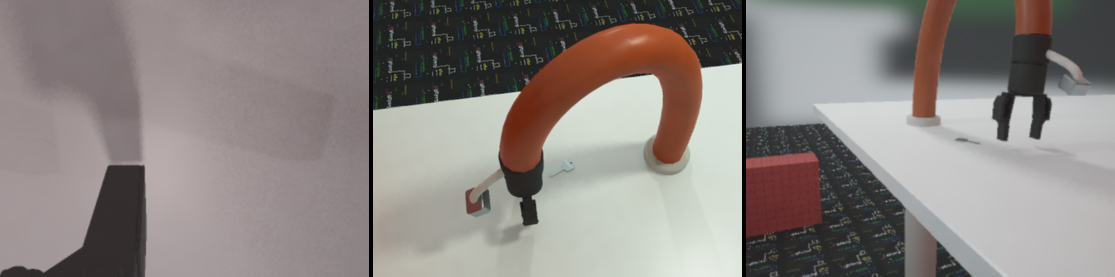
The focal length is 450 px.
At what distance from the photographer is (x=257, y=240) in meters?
0.15

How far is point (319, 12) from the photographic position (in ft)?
0.37

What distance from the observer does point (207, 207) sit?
14.2cm

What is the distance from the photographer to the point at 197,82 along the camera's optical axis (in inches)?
4.74

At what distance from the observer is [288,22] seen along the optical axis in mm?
115

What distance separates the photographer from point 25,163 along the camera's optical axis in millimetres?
128

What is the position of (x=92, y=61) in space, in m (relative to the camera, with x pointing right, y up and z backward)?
(-0.024, 0.020, -0.115)

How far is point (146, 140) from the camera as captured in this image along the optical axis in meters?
0.13

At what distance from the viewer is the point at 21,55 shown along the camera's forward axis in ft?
0.37

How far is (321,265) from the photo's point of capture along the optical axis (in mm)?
159
